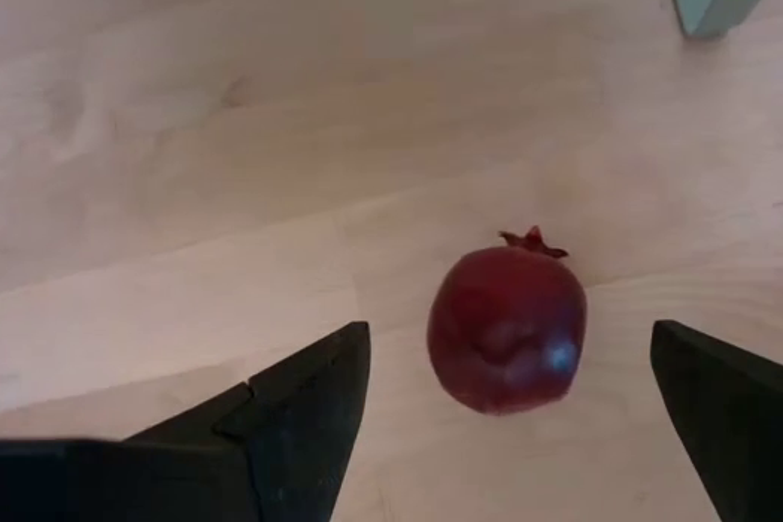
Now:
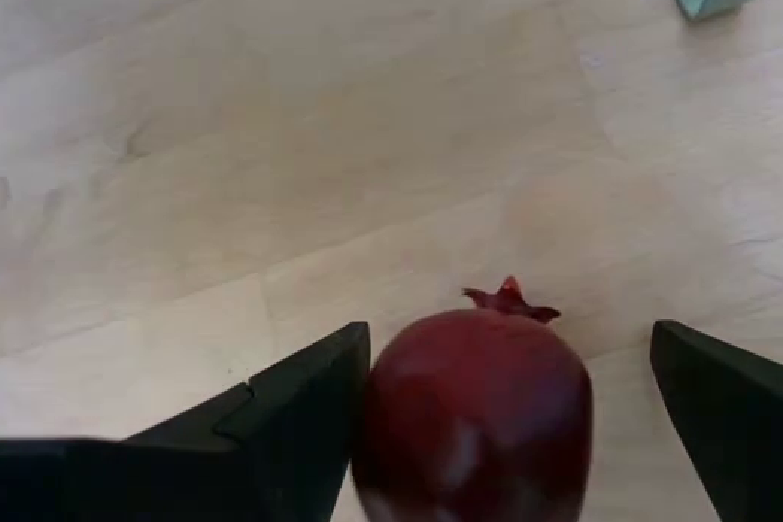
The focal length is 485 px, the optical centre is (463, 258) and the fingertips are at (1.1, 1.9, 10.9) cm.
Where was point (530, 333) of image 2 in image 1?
[548, 265]
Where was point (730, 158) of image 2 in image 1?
[701, 150]
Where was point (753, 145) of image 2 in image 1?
[720, 141]
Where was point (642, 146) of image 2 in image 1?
[639, 134]
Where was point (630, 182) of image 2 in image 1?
[627, 161]
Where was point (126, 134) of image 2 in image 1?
[222, 87]
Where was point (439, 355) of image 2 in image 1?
[489, 275]
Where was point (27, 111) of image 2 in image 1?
[135, 57]
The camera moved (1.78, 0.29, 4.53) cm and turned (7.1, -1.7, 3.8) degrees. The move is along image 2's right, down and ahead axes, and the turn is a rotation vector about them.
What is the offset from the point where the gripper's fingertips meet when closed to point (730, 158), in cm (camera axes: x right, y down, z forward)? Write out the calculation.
In image 1: (701, 150)
Lens distortion: small
Corrected for the turn = (701, 150) rotated by (-7.1, 1.7, -3.8) degrees = (708, 195)
Shift in y = 195 - 158 = 37 px
Pixels from centre = 195 - 258 = -63 px
Depth = (focal length * move down - pixels from centre * move ahead) / shift = (485 * 0.29 - (-63) * 4.53) / 37 = (140.65 - (-285.39)) / 37 = 426.04 / 37 = 11.5 cm
Right of the camera = (x - centre x) * depth / focal length = (730 - 463) * 11.5 / 485 = 6.3 cm
Down from the camera = (y - centre y) * depth / focal length = (158 - 258) * 11.5 / 485 = -2.4 cm
From the fingertips = (right, down, depth) - fingertips = (6.3, -2.4, 11.5) - (1.1, 1.9, 10.9) = (5.2, -4.3, 0.6) cm
Between the fingers? no
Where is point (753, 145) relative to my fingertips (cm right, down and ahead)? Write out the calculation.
In image 1: (720, 141)
Lens distortion: small
Corrected for the turn = (720, 141) rotated by (-7.1, 1.7, -3.8) degrees = (726, 185)
Shift in y = 185 - 145 = 40 px
Pixels from centre = 185 - 258 = -73 px
Depth = (focal length * move down - pixels from centre * move ahead) / shift = (485 * 0.29 - (-73) * 4.53) / 40 = (140.65 - (-330.69)) / 40 = 471.34 / 40 = 11.8 cm
Right of the camera: about 7.2 cm
Down from the camera: about -2.8 cm
From the fingertips = (right, down, depth) - fingertips = (7.2, -2.8, 11.8) - (1.1, 1.9, 10.9) = (6.1, -4.7, 0.9) cm
Between the fingers? no
